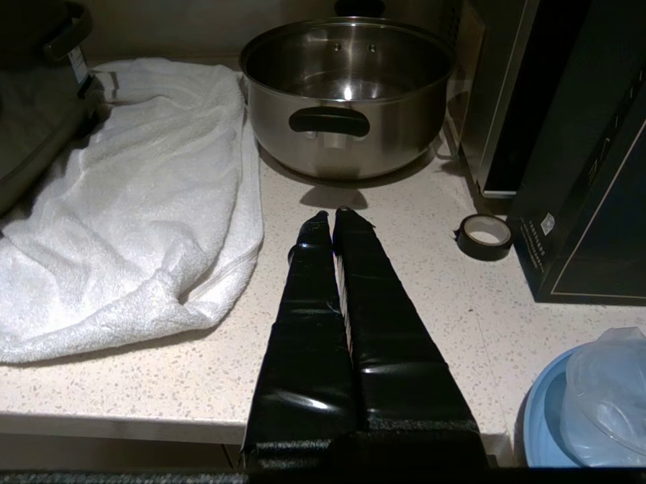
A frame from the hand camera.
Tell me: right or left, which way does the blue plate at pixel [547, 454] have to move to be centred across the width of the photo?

Left.

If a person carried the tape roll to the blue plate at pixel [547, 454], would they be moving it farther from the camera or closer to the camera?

Closer.

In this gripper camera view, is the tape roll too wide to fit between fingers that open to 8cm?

No.

